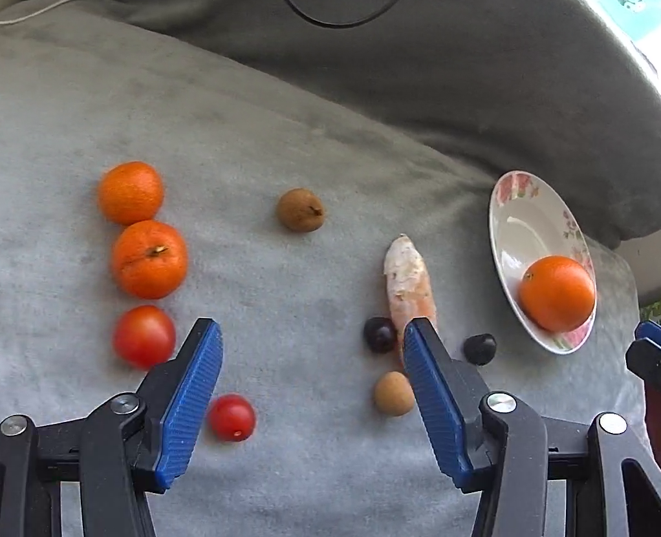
Query: What's the spatial distance between the grey blanket at x=321, y=492 and the small tomatoes at x=145, y=335?
A: 0.13 meters
B: 0.19 meters
Result: A: 0.13 meters
Query: What's the spatial distance between the spot at x=32, y=145 and the spot at x=599, y=213?
A: 0.34 meters
B: 0.60 meters
Result: B: 0.60 meters
Query: What's the spatial distance between the spot at x=447, y=488 and the spot at x=555, y=221?
A: 0.29 meters
B: 0.15 meters
C: 0.21 meters
Result: A: 0.29 meters
Query: What's the spatial distance between the spot at x=515, y=301 and the spot at x=500, y=59?
A: 0.10 meters
B: 0.21 meters
Result: B: 0.21 meters
Query: How far from the camera would you say the small tomatoes at x=145, y=335 is?
A: 0.06 meters
B: 0.11 meters
C: 0.17 meters
Result: C: 0.17 meters
Query: How far away from the viewer does the grey blanket at x=321, y=492 sit?
A: 0.11 meters
B: 0.20 meters
Result: B: 0.20 meters
Query: From the viewpoint of this shot, is the spot at x=555, y=221 under 0.7 meters away?
A: No
B: Yes
Result: B: Yes
